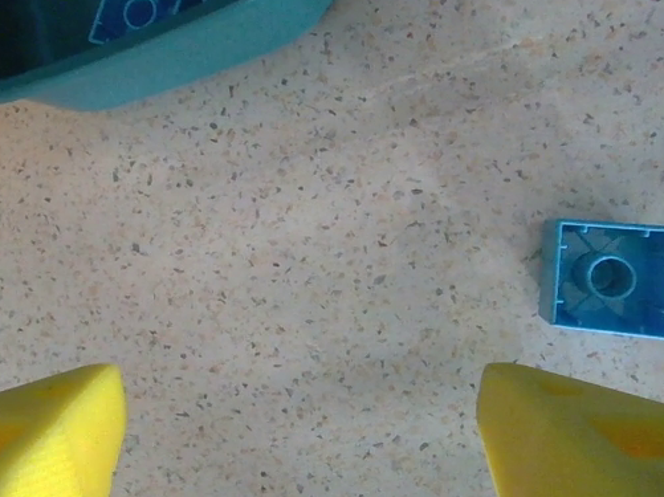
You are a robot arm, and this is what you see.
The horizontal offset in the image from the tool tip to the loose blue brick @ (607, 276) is 93 mm to the right.
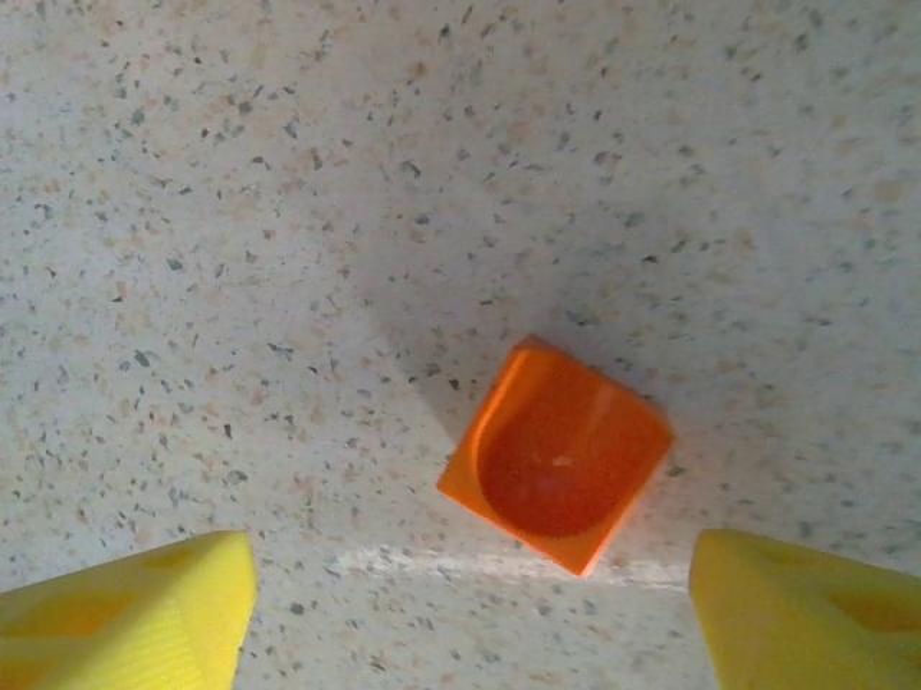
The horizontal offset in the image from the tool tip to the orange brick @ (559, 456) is 16 mm to the right.
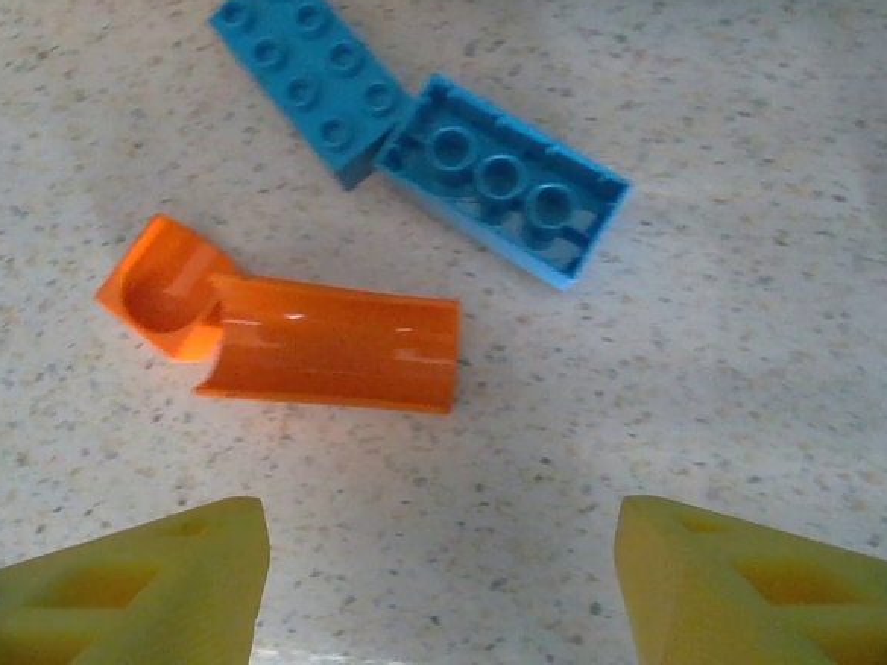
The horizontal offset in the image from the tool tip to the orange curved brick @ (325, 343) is 30 mm to the left.
